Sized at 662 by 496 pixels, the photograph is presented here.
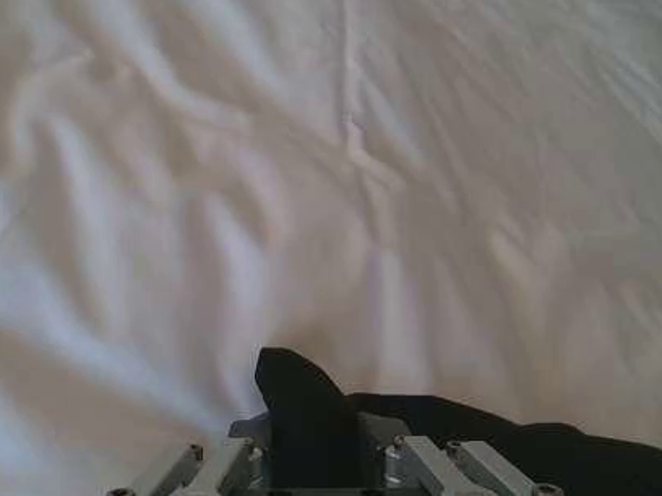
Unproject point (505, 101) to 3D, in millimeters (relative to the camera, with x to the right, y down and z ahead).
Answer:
(136, -114, 521)

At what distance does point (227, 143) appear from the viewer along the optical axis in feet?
0.956

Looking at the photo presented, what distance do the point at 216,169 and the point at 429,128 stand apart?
0.184 m

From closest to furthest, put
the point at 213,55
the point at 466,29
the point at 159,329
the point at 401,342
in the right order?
the point at 159,329 < the point at 401,342 < the point at 213,55 < the point at 466,29

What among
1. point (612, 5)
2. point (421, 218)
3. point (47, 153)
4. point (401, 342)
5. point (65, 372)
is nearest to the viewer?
point (65, 372)

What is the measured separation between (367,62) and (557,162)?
18.0 cm

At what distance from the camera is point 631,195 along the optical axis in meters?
0.546

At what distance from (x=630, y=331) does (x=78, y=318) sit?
1.046 ft

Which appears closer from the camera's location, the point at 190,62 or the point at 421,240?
the point at 421,240

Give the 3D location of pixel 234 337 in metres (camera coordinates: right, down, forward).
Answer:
(-0.034, 0.032, 0.225)

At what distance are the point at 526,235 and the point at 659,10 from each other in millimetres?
983

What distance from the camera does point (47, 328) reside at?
19.7cm

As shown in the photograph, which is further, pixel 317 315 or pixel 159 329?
pixel 317 315

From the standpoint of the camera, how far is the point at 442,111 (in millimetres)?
439

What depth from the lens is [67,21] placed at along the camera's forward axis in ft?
1.012

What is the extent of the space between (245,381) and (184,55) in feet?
0.637

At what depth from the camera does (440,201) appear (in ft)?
1.225

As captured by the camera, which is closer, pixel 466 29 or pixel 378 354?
pixel 378 354

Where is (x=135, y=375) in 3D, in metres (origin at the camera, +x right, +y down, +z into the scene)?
(-0.064, 0.042, 0.203)

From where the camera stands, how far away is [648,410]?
0.343 meters

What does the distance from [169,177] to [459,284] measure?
0.141m

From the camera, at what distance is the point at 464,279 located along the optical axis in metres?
0.311

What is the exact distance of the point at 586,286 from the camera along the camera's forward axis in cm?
39.9
